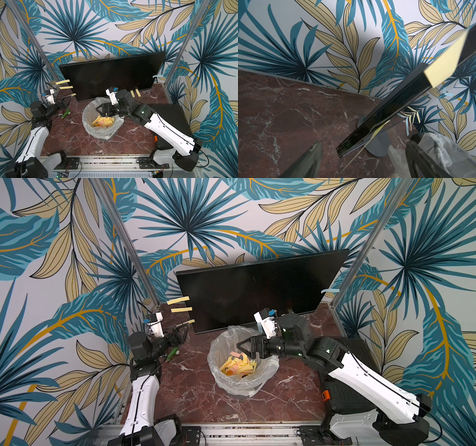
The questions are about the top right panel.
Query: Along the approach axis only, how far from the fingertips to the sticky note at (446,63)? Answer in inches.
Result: 0.5 inches
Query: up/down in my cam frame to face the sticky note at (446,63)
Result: Up
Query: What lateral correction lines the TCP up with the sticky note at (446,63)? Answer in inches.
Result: Right 2.5 inches
